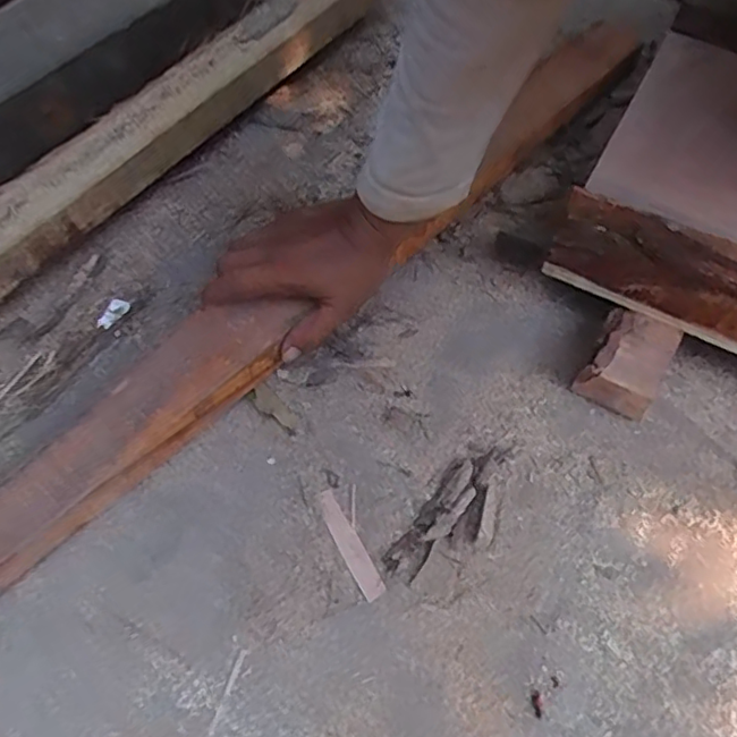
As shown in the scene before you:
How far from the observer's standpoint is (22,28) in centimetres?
58.5

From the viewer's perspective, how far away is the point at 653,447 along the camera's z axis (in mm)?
513

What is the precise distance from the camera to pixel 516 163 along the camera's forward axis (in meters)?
0.655

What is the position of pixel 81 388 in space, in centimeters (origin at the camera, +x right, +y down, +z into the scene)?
(-22.5, 1.6, 51.2)

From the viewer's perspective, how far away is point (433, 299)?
22.65 inches

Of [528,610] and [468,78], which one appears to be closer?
[468,78]

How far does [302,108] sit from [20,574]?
1.675ft

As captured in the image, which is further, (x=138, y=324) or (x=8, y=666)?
(x=138, y=324)

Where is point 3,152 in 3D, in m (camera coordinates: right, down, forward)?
(-0.306, -0.181, 0.551)

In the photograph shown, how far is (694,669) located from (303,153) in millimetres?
548

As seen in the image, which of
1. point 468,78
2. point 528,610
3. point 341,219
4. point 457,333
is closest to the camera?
point 468,78

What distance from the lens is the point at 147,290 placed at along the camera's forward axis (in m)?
0.559

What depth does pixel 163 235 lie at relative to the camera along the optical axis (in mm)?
592

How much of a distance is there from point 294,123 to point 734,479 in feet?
1.718

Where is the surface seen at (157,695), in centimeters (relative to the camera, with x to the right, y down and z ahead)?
(-13.1, 20.3, 40.7)

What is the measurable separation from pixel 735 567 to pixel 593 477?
113mm

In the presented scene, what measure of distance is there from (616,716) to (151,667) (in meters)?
0.297

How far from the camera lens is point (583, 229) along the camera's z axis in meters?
0.509

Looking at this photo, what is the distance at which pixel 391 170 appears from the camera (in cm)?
45.8

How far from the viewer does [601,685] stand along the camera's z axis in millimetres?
425

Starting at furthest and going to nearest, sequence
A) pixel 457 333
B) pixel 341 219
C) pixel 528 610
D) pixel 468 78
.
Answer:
pixel 457 333 > pixel 341 219 > pixel 528 610 > pixel 468 78

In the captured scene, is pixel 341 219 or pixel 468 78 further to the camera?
pixel 341 219

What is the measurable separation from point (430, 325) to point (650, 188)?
239 millimetres
